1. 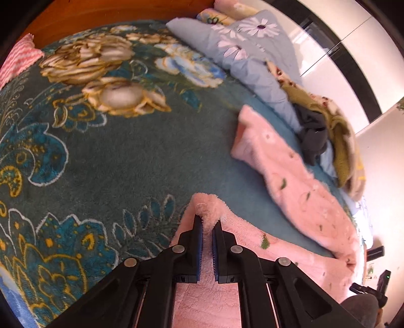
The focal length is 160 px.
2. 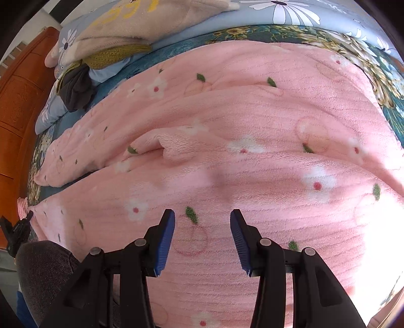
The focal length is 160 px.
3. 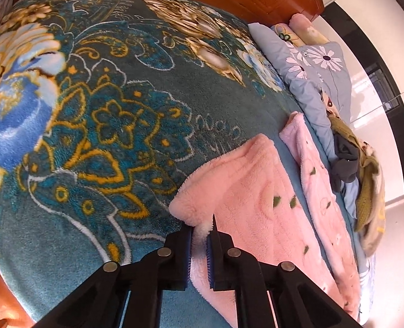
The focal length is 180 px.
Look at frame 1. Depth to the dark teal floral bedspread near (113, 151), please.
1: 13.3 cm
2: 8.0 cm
1: 13.3 cm
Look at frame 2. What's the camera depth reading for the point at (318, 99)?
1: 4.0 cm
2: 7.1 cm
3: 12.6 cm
3: 12.6 cm
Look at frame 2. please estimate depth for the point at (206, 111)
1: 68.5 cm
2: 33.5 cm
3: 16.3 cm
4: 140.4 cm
3: 16.3 cm
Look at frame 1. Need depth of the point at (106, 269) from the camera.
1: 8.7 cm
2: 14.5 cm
1: 8.7 cm
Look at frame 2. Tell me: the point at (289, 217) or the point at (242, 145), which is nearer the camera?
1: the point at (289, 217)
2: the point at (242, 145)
1: the point at (289, 217)
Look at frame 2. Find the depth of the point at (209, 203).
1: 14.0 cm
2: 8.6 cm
1: 14.0 cm
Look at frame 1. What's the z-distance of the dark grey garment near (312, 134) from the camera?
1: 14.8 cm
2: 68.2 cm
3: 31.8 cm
3: 31.8 cm
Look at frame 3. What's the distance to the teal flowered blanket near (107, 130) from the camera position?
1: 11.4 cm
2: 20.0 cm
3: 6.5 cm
1: 11.4 cm
